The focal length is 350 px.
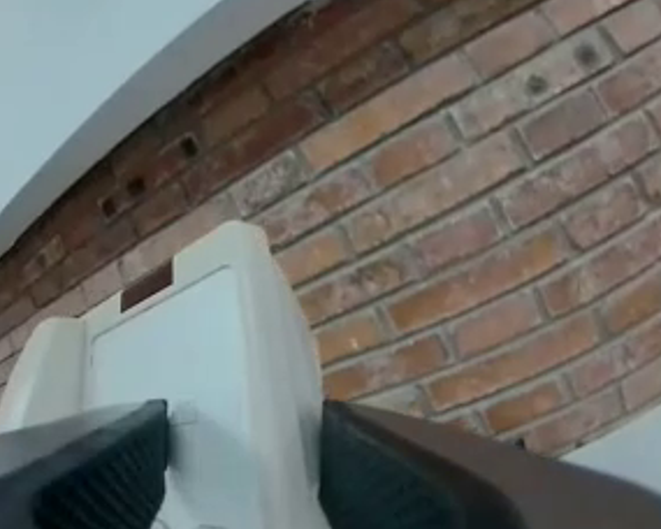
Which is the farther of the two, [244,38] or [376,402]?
[376,402]

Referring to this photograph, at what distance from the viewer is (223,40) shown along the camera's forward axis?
1.215 ft

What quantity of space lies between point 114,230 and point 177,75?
30.4cm

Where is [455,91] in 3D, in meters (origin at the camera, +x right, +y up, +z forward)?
(0.164, 0.209, 0.413)

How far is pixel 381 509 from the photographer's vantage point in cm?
7.3

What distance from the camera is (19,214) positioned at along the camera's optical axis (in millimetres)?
457

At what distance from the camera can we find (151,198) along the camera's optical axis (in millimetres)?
509

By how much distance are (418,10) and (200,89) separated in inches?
13.04

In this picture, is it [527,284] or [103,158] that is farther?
[103,158]

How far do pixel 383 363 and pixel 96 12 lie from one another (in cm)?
61.8

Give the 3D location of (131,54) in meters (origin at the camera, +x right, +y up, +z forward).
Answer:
(-0.229, 0.254, 0.329)

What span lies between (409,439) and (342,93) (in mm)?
444

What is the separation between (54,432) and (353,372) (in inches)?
17.61

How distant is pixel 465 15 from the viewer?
1.292ft

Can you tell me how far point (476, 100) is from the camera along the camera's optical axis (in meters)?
0.411

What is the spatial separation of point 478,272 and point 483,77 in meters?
0.239

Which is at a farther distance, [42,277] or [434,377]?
[42,277]

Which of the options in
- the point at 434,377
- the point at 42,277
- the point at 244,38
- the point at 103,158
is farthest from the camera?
the point at 42,277

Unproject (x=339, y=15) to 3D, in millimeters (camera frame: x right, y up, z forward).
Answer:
(28, 337, 418)

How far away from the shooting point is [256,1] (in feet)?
1.088

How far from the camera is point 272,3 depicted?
351 mm

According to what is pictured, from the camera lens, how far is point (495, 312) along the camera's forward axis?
441mm

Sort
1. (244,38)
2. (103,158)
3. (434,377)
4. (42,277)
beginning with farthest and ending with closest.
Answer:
(42,277) → (103,158) → (434,377) → (244,38)
